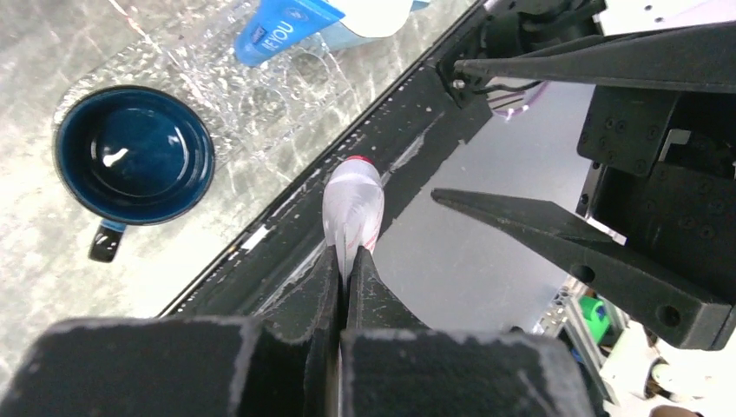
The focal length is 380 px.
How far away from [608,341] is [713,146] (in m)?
0.874

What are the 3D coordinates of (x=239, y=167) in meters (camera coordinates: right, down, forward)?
(-0.122, -0.042, 0.358)

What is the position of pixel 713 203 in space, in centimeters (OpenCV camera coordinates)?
(12.9, -0.3, 13.8)

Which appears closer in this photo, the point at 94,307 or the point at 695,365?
the point at 94,307

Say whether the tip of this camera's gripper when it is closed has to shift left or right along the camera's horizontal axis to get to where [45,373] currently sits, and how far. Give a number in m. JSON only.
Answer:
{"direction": "left", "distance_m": 0.021}

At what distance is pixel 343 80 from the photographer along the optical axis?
0.400 meters

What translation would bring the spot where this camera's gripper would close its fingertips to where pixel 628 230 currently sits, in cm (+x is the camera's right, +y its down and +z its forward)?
(12.9, -0.8, 2.5)

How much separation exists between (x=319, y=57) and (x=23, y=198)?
0.898 ft

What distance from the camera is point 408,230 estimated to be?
47.7cm

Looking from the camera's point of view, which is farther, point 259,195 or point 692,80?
point 259,195

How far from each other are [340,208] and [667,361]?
94.6 cm

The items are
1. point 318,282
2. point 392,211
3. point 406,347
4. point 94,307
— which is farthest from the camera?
point 392,211

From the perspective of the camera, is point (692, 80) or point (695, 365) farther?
point (695, 365)

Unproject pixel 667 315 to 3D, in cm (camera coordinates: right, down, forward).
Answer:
(11.4, 4.0, 14.0)

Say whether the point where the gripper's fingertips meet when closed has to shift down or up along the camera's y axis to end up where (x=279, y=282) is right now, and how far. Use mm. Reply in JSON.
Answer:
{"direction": "down", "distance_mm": 58}

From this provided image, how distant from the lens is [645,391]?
2.575ft

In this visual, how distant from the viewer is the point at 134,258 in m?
0.324

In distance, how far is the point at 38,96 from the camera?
274 mm

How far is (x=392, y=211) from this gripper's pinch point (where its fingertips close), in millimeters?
310

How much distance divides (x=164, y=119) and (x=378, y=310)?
29.5 centimetres

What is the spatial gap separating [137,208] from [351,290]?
236mm

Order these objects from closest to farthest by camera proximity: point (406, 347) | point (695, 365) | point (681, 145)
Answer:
point (406, 347) < point (681, 145) < point (695, 365)

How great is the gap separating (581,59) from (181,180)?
0.288 m

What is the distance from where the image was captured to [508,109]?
0.537 m

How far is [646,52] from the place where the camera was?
0.133 m

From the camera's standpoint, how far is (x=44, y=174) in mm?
282

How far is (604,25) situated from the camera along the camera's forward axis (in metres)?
0.365
